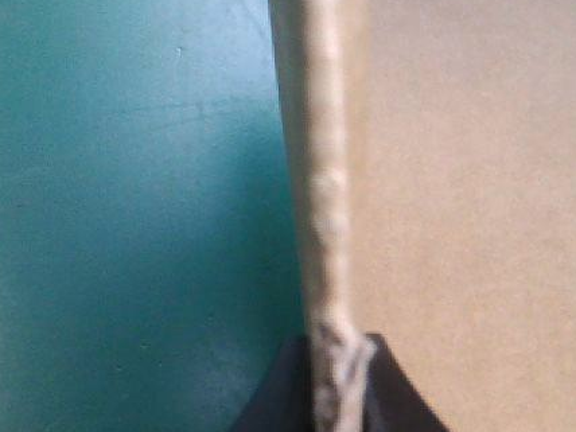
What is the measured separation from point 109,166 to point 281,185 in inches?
2.92

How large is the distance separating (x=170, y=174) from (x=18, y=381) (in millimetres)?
106

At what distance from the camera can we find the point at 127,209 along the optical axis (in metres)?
0.292

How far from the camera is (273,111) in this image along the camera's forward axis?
298 millimetres

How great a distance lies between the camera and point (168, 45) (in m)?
0.294

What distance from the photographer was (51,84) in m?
0.290

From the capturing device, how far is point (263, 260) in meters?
0.297

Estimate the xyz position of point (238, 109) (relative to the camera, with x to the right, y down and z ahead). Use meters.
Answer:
(-0.022, -0.047, 0.296)

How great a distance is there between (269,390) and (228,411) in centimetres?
21.0

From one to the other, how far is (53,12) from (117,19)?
2.6 cm

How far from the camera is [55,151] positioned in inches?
11.39

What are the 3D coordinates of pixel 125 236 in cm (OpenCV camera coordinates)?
(-6.9, 0.9, 29.2)

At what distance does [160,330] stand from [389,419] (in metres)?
0.219

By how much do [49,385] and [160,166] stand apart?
103 mm

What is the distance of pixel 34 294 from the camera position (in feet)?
0.946

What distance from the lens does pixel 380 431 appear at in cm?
8.3

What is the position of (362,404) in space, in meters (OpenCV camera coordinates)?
(0.010, 0.026, 0.091)

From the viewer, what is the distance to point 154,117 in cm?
29.3
